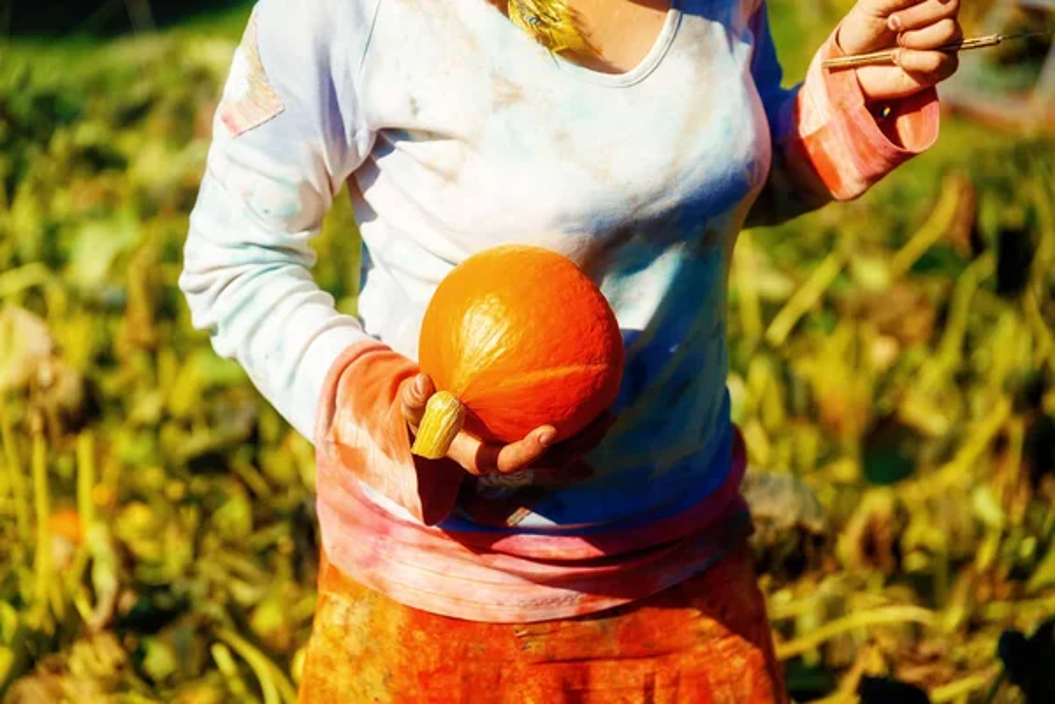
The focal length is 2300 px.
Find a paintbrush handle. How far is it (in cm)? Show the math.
Position in the image: (890, 53)
Edge pixels: (822, 66), (1003, 39)
Apparent span = √((1003 - 822)² + (66 - 39)²) = 183 px
Actual span ≈ 14.1 cm
Depth = focal length · actual span / apparent span = 2300 · 14.1 / 183 = 177.2 cm
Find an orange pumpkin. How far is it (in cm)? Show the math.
Position in the image: (516, 349)
Edge pixels: (414, 447), (600, 293)
Apparent span = √((600 - 414)² + (447 - 293)²) = 241 px
Actual span ≈ 17.1 cm
Depth = focal length · actual span / apparent span = 2300 · 17.1 / 241 = 163.2 cm
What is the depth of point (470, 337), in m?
1.620
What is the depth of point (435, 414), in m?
1.589
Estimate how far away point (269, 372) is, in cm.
175.1
